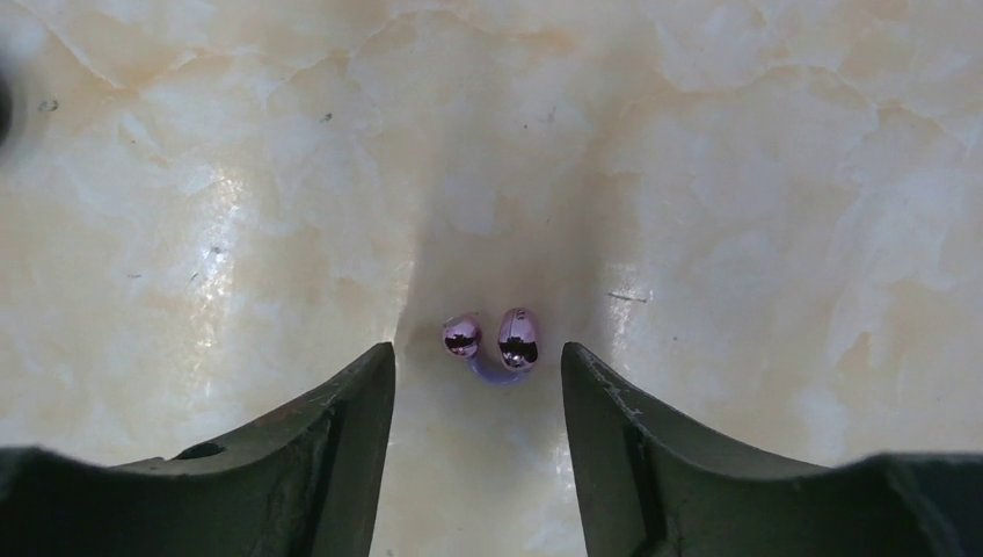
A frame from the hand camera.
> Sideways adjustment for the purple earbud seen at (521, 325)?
right: 13 mm
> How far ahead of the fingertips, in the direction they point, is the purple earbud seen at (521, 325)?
8 mm
